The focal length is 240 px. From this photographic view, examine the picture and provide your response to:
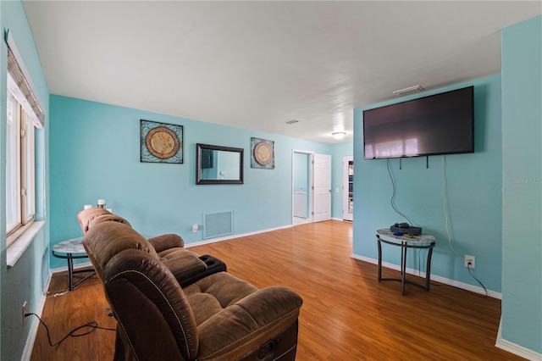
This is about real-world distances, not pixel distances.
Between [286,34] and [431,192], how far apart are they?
8.32 ft

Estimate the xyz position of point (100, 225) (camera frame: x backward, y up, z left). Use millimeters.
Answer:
(-1151, -221, 834)

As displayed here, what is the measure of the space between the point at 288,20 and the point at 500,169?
2.65m

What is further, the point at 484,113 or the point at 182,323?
the point at 484,113

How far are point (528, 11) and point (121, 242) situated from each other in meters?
2.77

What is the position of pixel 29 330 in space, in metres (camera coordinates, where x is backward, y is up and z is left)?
(-1.73, -1.11, 1.78)

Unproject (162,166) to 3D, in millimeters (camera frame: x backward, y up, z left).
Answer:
(-4008, 238, 1850)

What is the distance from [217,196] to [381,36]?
3.76m

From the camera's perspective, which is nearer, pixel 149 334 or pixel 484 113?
pixel 149 334

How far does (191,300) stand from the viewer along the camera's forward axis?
1.52 meters

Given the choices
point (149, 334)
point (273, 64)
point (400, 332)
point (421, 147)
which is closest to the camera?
point (149, 334)

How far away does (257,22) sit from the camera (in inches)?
65.7

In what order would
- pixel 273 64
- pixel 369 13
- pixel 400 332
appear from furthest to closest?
1. pixel 273 64
2. pixel 400 332
3. pixel 369 13

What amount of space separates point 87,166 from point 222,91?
7.28ft

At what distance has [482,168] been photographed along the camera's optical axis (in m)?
2.59

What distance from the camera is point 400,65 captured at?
2283 mm

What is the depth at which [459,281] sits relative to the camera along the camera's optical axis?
8.93ft

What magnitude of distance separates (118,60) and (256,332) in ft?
8.29

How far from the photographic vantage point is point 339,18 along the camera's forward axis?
5.28ft

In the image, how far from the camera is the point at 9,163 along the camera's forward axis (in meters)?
1.85

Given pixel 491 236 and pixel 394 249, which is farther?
pixel 394 249

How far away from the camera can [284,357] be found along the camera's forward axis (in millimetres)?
1285

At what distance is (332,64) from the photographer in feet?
7.43
